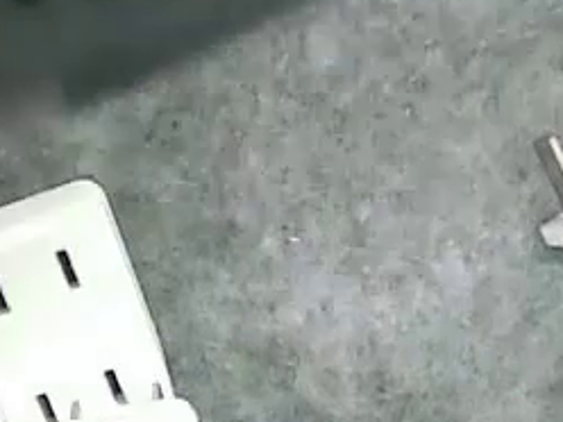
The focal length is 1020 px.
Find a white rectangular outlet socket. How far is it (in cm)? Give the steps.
Location: (37, 284)
Edges: (6, 207), (99, 417)
Size in pixels = √((99 - 6)² + (417 - 207)²) = 230 px
True size ≈ 3.8 cm
Depth = focal length × true size / size in pixels = 1020 × 3.8 / 230 = 16.9 cm
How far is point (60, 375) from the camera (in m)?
0.160
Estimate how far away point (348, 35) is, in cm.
18.1
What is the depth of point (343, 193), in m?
0.187
